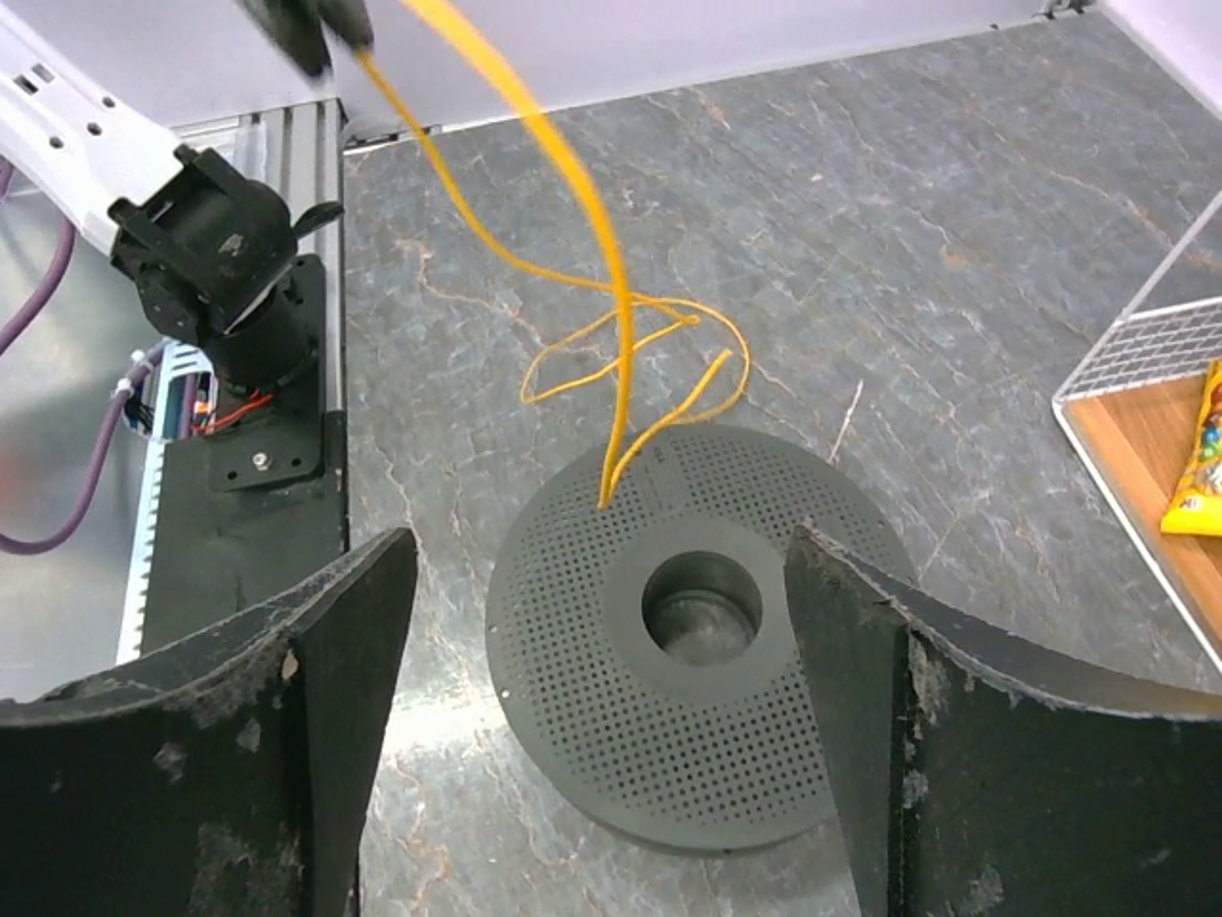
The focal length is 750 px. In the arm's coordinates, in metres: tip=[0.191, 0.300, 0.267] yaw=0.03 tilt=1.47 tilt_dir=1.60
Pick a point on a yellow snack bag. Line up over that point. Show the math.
Yellow snack bag: at (1194, 514)
Going straight down, the gripper lands at: (621, 757)
Offset right in the picture ≈ 0.304 m
Offset up in the picture ≈ 0.117 m
Picture right, in the arm's axes = (cos(yaw), sin(yaw)) = (cos(0.03), sin(0.03)) = (1.000, 0.030)
Picture up, in the arm's axes = (-sin(yaw), cos(yaw)) = (-0.030, 1.000)
Move = offset right × picture right + offset up × picture up = 0.304 × (1.000, 0.030) + 0.117 × (-0.030, 1.000) = (0.300, 0.126) m
Target = tip + move = (0.191, 0.300) + (0.300, 0.126) = (0.491, 0.426) m
Length of the move = √(0.300² + 0.126²) = 0.325 m
Lined up already (within 0.02 m)? 0.325 ≥ 0.02, so no
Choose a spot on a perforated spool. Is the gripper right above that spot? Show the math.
Perforated spool: at (684, 755)
Going straight down, the gripper lands at: (621, 757)
Offset right in the picture ≈ 0.026 m
Offset up in the picture ≈ 0.000 m
Picture right, in the arm's axes = (cos(yaw), sin(yaw)) = (cos(0.03), sin(0.03)) = (1.000, 0.030)
Picture up, in the arm's axes = (-sin(yaw), cos(yaw)) = (-0.030, 1.000)
Move = offset right × picture right + offset up × picture up = 0.026 × (1.000, 0.030) + 0.000 × (-0.030, 1.000) = (0.026, 0.001) m
Target = tip + move = (0.191, 0.300) + (0.026, 0.001) = (0.217, 0.301) m
Length of the move = √(0.026² + 0.001²) = 0.026 m
Lined up (within 0.02 m)? 0.026 ≥ 0.02, so no
